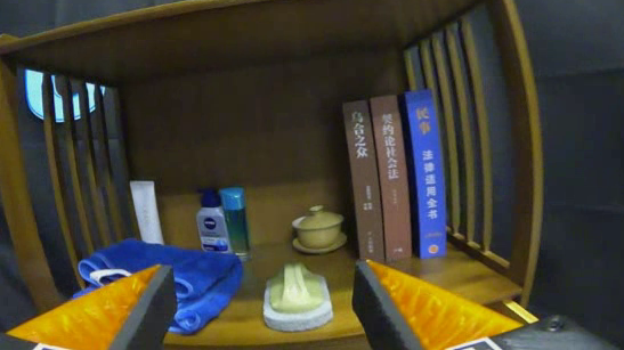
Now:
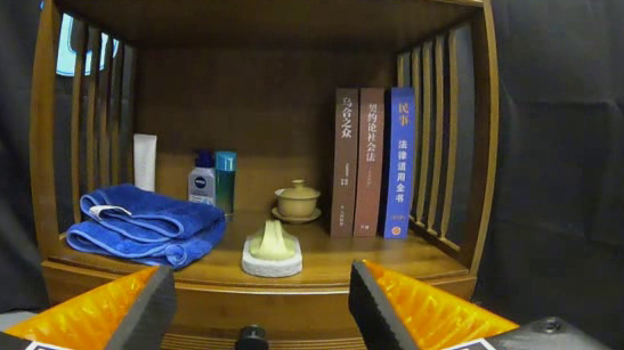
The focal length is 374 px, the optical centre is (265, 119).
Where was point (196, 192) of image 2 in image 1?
[207, 233]
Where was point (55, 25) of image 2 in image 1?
[7, 80]
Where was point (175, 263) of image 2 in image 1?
[188, 328]
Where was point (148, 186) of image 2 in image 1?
[154, 237]
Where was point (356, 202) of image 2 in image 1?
[384, 225]
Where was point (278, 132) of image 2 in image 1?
[286, 156]
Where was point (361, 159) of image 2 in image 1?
[382, 177]
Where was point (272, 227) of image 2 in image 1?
[292, 272]
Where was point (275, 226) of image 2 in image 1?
[296, 270]
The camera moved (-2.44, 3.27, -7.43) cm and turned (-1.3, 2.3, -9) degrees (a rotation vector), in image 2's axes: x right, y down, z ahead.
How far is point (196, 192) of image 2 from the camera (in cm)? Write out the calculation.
Match in image 1: (207, 233)
Lens distortion: too large to triangulate
Estimated depth ~ 68.9 cm
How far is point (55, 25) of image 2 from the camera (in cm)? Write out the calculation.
Match in image 1: (7, 80)
Lens distortion: too large to triangulate
Estimated depth ~ 41.0 cm
